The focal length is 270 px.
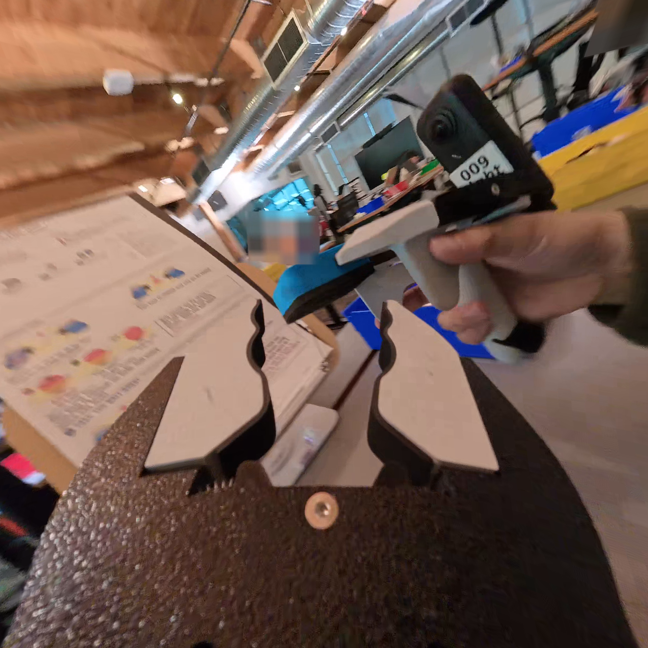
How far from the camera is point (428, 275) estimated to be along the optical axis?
0.475ft

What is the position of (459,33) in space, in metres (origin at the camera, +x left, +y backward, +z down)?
(-2.490, -4.983, -5.316)

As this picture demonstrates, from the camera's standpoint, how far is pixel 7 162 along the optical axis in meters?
2.977

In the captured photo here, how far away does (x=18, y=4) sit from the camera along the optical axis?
2106 mm

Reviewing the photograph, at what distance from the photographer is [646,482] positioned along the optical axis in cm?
20.0

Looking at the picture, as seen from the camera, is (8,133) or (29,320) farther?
(8,133)

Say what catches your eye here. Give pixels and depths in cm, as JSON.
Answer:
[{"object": "blue bin", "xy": [365, 322], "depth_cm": 51.1}, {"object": "block", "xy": [317, 284], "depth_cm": 13.9}, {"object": "instruction sheet", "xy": [105, 315], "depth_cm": 32.9}]

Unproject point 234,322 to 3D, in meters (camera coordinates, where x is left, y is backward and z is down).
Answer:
(0.035, -0.107, -0.001)

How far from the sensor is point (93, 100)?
10.691 ft

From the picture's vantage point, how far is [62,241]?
1.219 feet

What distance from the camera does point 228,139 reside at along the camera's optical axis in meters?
4.417

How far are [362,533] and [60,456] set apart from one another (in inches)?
12.99

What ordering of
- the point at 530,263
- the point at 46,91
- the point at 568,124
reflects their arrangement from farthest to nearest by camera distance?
1. the point at 46,91
2. the point at 568,124
3. the point at 530,263

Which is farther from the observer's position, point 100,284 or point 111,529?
point 100,284

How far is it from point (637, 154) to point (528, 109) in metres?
4.950

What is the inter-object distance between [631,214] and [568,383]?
193 mm

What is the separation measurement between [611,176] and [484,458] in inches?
31.31

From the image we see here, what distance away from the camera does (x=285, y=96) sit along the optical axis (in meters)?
3.711
